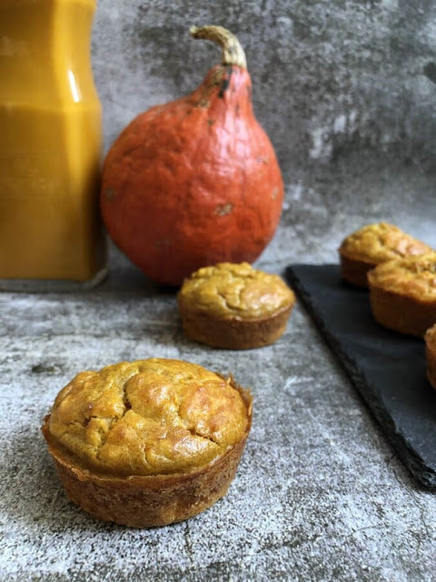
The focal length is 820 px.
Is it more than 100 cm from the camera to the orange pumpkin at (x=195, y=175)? no
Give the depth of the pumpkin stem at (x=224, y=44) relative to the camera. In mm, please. 642 mm
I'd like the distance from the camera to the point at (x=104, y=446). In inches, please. 16.8 in
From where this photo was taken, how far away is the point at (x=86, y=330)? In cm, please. 61.3 cm
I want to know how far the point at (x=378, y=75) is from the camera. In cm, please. 76.9 cm
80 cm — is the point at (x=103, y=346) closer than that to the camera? yes
